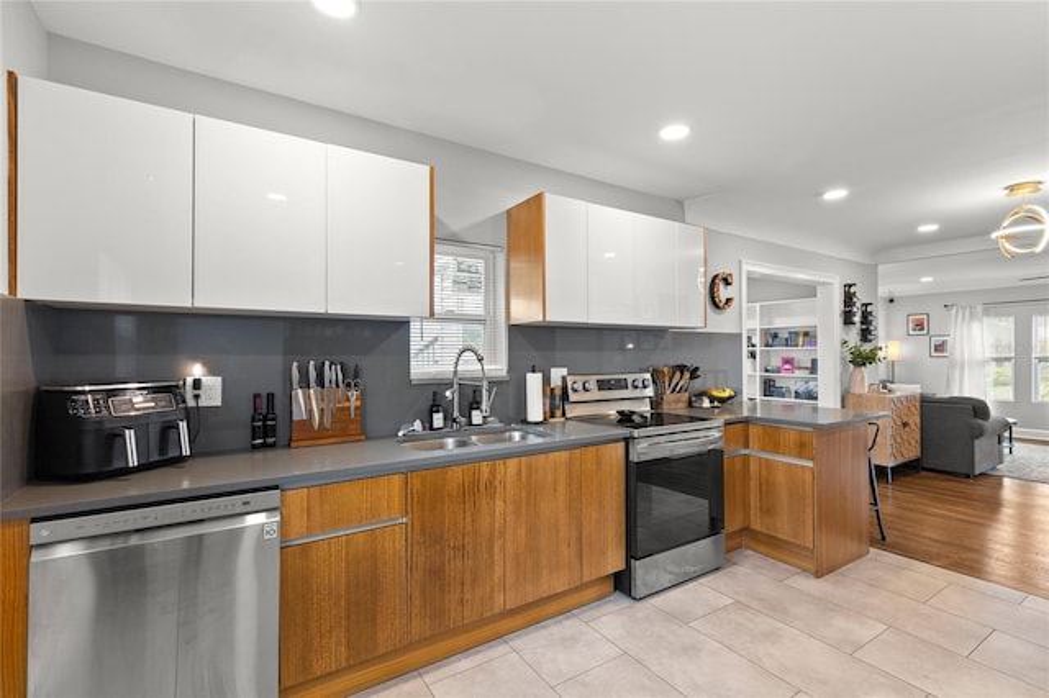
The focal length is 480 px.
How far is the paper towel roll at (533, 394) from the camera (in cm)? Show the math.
Edge pixels: (534, 371), (534, 423)
Actual span parallel to the image plane ~ 31.8 cm
Apparent span = 423 - 371 = 52 px
Distance = focal length * actual span / apparent span = 480 * 31.8 / 52 = 293.5 cm
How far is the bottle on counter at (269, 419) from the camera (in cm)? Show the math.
Edge pixels: (270, 392), (269, 447)
Actual span parallel to the image plane ~ 25.4 cm
Apparent span = sqrt((270 - 269)**2 + (447 - 392)**2) = 55 px
Distance = focal length * actual span / apparent span = 480 * 25.4 / 55 = 221.7 cm
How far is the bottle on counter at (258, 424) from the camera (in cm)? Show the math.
Edge pixels: (257, 392), (257, 448)
Actual span parallel to the image plane ~ 25.5 cm
Apparent span = 448 - 392 = 56 px
Distance = focal length * actual span / apparent span = 480 * 25.5 / 56 = 218.6 cm
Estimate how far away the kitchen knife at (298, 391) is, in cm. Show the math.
Edge pixels: (296, 361), (299, 419)
Actual span parallel to the image plane ~ 27.5 cm
Apparent span = sqrt((299 - 296)**2 + (419 - 361)**2) = 58 px
Distance = focal length * actual span / apparent span = 480 * 27.5 / 58 = 227.6 cm
